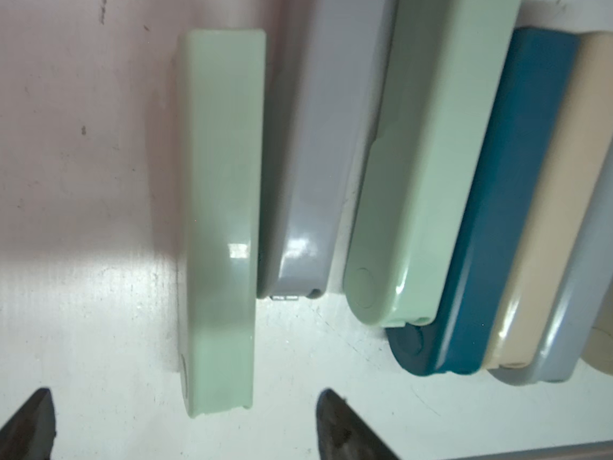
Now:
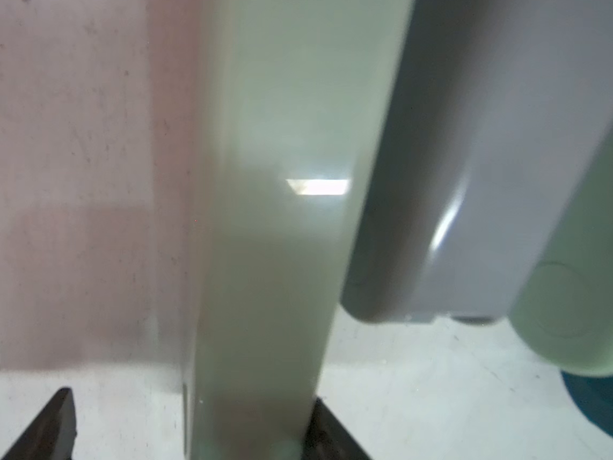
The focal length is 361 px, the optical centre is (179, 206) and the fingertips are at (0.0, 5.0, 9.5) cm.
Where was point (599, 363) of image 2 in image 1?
[381, 319]
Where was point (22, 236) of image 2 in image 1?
[66, 262]
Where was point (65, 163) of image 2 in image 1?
[96, 217]
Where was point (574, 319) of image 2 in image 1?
[369, 297]
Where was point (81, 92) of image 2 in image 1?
[109, 179]
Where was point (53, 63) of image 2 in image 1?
[95, 164]
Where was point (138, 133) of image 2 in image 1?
[139, 200]
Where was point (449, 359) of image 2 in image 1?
[325, 339]
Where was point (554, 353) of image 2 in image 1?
[367, 320]
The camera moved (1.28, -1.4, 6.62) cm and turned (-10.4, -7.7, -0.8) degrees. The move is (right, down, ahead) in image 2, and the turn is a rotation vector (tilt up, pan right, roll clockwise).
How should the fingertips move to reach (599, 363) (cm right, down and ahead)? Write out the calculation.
Same point in image 1: (381, 319)
Lens distortion: small
With the camera's turn undone = (381, 319) rotated by (10.4, 7.7, 0.8) degrees = (439, 260)
Shift in x = 439 - 599 = -160 px
Pixels from centre = 439 - 179 = 260 px
Depth = (focal length * move right - pixels from centre * move ahead) / shift = (361 * 1.28 - 260 * 6.62) / (-160) = (462.08 - 1721.2) / (-160) = -1259.12 / (-160) = 7.9 cm
Right of the camera ≈ 9.2 cm
Down from the camera ≈ 3.2 cm
Offset = (right, down, depth) - fingertips = (9.2, 3.2, 7.9) - (0.0, 5.0, 9.5) = (9.2, -1.8, -1.6) cm
Would closing now pinch that exact spot? no
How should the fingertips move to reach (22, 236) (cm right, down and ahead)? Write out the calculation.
Same point in image 1: (66, 262)
Lens distortion: small
With the camera's turn undone = (66, 262) rotated by (10.4, 7.7, 0.8) degrees = (118, 194)
Shift in x = 118 - 22 = 96 px
Pixels from centre = 118 - 179 = -61 px
Depth = (focal length * move right - pixels from centre * move ahead) / shift = (361 * 1.28 - (-61) * 6.62) / 96 = (462.08 - (-403.82)) / 96 = 865.9 / 96 = 9.0 cm
Right of the camera = (x - centre x) * depth / focal length = (22 - 179) * 9.0 / 361 = -3.9 cm
Down from the camera = (y - centre y) * depth / focal length = (236 - 206) * 9.0 / 361 = 0.7 cm
Offset = (right, down, depth) - fingertips = (-3.9, 0.7, 9.0) - (0.0, 5.0, 9.5) = (-3.9, -4.3, -0.5) cm
Would closing now pinch that exact spot? no
